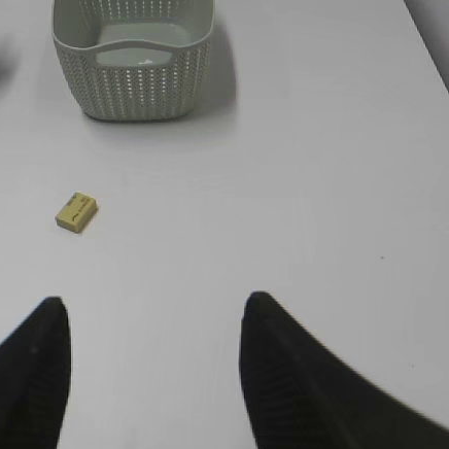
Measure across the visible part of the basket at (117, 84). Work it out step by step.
Real size ≈ 12.9 cm
Edges: (60, 60), (208, 60)
Size in the image = 208 − 60 = 148 px
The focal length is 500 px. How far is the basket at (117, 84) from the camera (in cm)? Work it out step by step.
Distance = focal length × real size / size in the image = 500 × 12.9 / 148 = 43.6 cm
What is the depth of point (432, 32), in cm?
56.7
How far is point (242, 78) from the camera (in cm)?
52.5
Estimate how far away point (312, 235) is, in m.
0.40
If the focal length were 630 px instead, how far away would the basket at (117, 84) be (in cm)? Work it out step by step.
Distance = focal length × real size / size in the image = 630 × 12.9 / 148 = 54.9 cm
